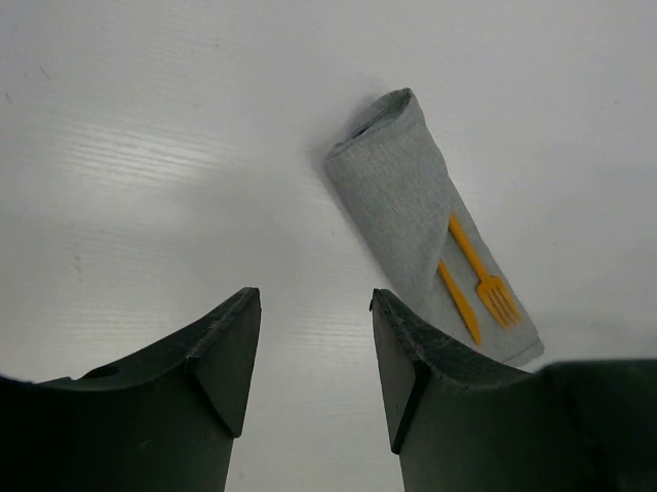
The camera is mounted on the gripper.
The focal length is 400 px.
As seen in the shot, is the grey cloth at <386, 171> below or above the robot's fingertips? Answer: above
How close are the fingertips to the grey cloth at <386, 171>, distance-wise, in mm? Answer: 166 millimeters
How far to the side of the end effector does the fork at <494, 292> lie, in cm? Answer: right by 14.6 centimeters
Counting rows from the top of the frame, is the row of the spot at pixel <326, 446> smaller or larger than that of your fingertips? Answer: larger
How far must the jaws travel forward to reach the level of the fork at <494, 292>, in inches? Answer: 4.2 inches
